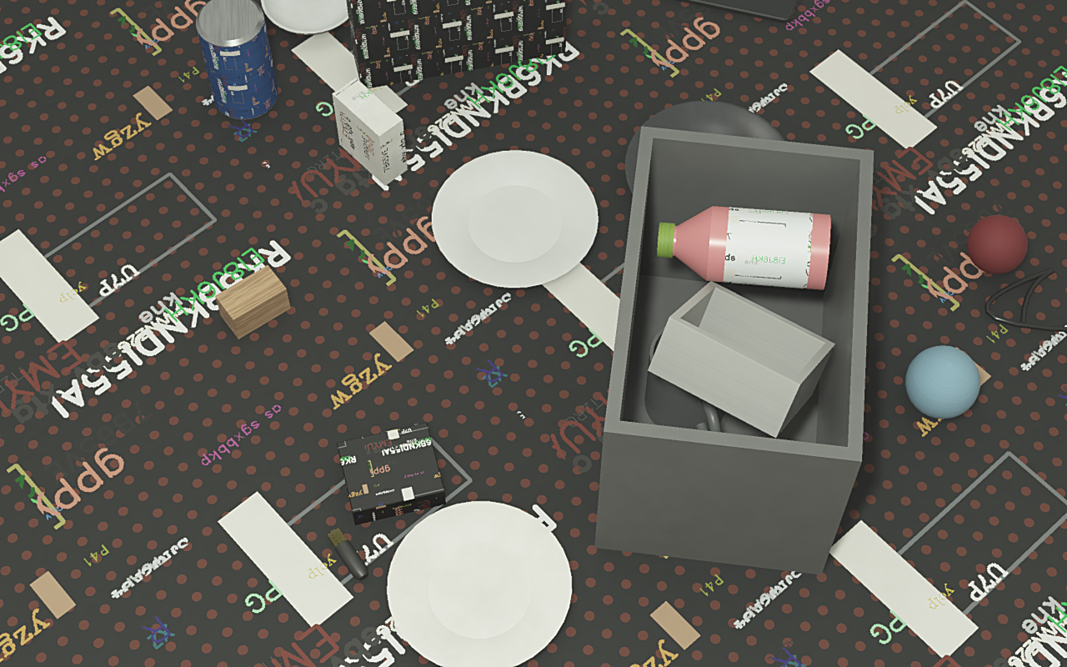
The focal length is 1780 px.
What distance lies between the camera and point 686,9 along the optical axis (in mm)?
1890

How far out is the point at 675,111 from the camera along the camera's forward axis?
1.80 meters

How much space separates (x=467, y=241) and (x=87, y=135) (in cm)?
41.0

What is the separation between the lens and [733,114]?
1.80 m

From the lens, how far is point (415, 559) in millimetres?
1551

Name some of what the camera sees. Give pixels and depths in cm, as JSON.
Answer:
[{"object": "can", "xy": [237, 57], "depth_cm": 172.6}, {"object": "plate", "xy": [514, 218], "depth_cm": 174.6}]

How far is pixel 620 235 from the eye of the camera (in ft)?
5.71

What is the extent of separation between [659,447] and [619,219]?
412 mm

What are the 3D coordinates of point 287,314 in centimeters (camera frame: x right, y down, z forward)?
(-23.5, -1.8, 169.3)

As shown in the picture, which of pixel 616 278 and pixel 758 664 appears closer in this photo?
pixel 758 664

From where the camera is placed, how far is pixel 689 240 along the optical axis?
1504 mm

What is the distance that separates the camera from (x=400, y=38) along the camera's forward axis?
1778 millimetres

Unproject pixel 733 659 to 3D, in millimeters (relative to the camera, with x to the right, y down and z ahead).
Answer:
(170, 279, 1517)

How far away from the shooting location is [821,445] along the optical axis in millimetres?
1376

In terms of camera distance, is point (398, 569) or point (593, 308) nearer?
point (398, 569)

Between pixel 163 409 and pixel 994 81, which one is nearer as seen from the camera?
pixel 163 409

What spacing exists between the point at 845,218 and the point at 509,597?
1.470 ft

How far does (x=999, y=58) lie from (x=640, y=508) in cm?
69.3
